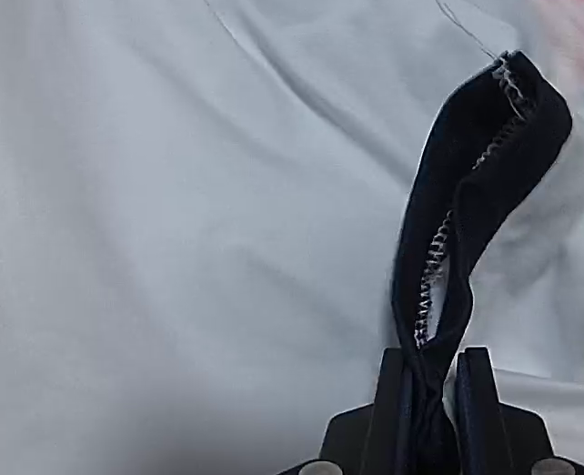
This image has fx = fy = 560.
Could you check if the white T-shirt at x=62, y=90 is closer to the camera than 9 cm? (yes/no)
no
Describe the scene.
A black two-fingered gripper holds a dark navy fabric band with pale stitching along its inside edge. White fabric with soft creases fills most of the view, and a little pink shows at the top right corner.
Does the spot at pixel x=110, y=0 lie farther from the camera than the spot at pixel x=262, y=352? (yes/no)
yes
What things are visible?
White fabric, a dark navy band with pale stitching, loose thread, and black gripper fingers are visible.
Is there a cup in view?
No, there is no cup in view.
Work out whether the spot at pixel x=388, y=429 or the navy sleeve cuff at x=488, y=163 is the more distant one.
the navy sleeve cuff at x=488, y=163
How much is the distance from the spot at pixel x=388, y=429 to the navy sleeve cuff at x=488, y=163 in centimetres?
approximately 7.4 cm
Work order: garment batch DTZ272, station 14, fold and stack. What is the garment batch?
The garment batch is DTZ272.
